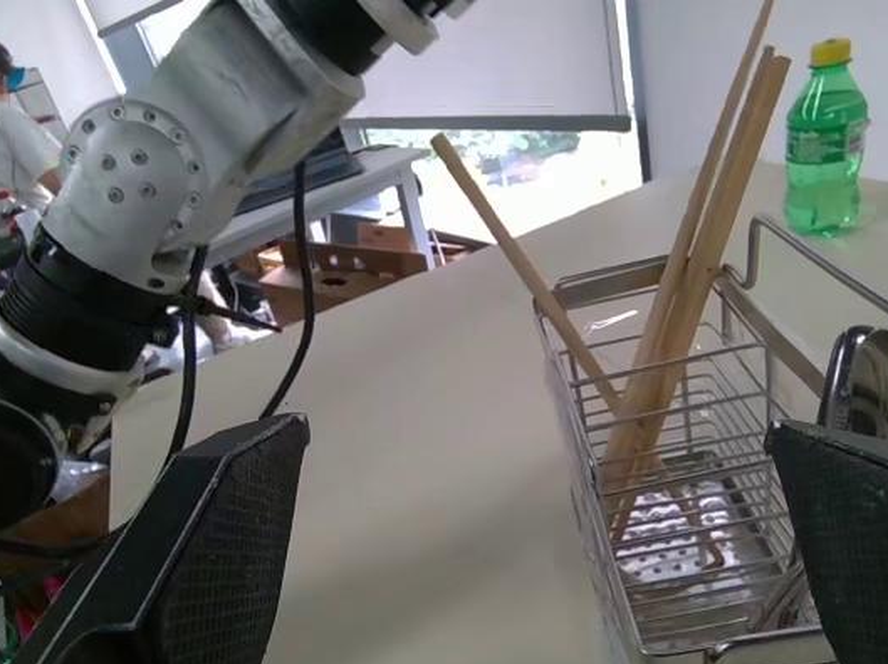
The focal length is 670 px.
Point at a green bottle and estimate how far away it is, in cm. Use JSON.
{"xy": [825, 134], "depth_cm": 57.5}
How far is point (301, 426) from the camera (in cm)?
10.1
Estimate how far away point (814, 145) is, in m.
0.580
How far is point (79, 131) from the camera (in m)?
0.243
